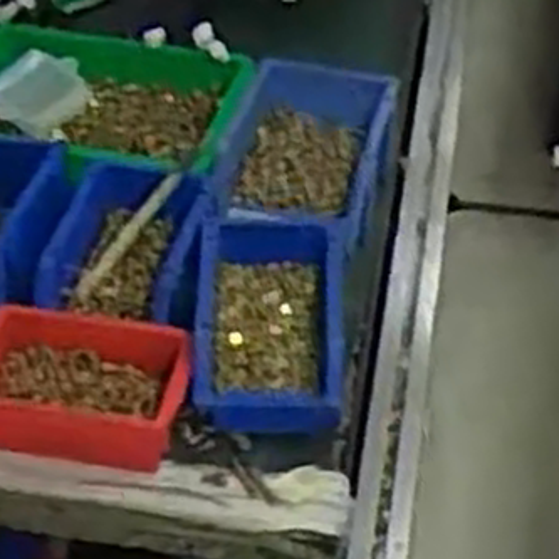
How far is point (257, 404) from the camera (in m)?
0.912
